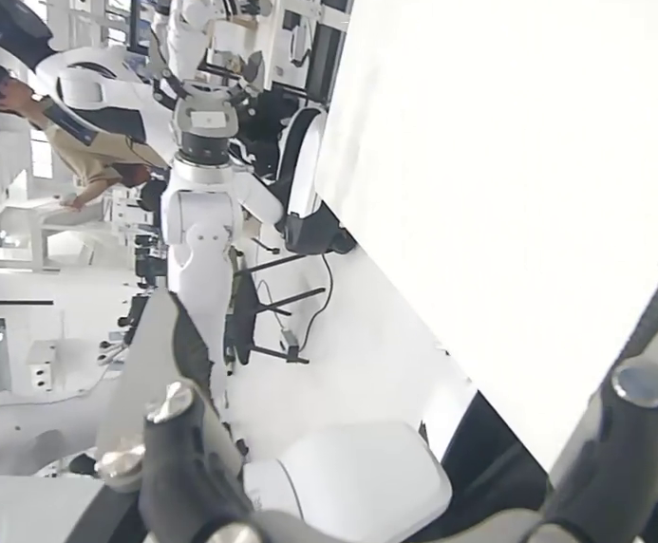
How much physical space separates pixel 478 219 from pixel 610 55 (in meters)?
0.160

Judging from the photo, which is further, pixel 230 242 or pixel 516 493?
pixel 516 493

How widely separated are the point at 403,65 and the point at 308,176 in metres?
1.370

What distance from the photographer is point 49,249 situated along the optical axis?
5.599 metres

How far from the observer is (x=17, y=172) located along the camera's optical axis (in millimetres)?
5838

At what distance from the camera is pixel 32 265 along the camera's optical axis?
5668 millimetres

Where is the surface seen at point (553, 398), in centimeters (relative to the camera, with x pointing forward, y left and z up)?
(27.9, -16.4, -9.0)

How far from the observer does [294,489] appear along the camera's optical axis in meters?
0.507

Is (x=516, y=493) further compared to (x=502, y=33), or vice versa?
(x=516, y=493)

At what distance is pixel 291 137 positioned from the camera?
2.110 meters

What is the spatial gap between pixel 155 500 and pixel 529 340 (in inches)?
11.56

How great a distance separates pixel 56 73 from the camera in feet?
5.382

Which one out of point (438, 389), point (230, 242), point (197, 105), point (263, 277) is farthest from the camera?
point (263, 277)

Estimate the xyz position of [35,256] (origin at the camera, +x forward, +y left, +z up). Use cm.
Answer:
(557.8, 321.4, 17.6)

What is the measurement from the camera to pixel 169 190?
0.615 meters

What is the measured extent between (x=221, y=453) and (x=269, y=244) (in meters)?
3.240

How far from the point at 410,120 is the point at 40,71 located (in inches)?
66.61

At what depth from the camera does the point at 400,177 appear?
505 mm

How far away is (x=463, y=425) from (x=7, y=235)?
6380mm

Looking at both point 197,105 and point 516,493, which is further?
point 516,493

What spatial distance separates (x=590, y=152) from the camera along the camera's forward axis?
263 millimetres

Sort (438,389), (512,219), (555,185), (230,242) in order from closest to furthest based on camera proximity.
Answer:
1. (555,185)
2. (512,219)
3. (230,242)
4. (438,389)

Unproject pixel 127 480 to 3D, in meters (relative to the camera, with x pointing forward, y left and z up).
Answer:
(0.088, 0.036, -0.039)
